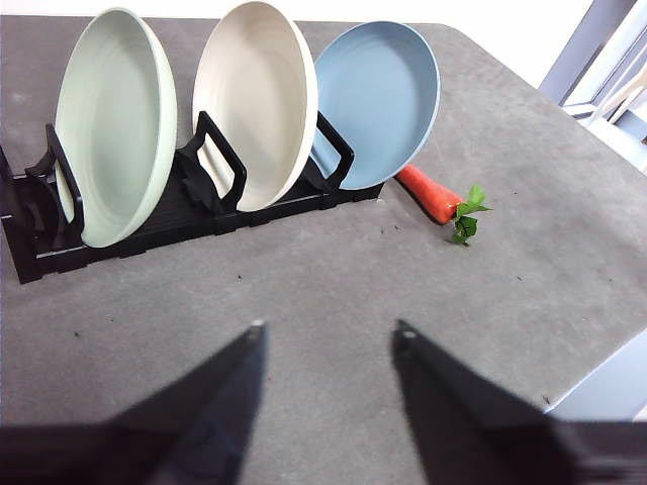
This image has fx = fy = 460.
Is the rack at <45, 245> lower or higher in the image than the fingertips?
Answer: higher
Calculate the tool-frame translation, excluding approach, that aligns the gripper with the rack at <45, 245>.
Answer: 24.5 centimeters left; 6.9 centimeters down
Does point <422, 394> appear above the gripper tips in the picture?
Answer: no
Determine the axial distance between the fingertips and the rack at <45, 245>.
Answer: approx. 25.7 centimeters
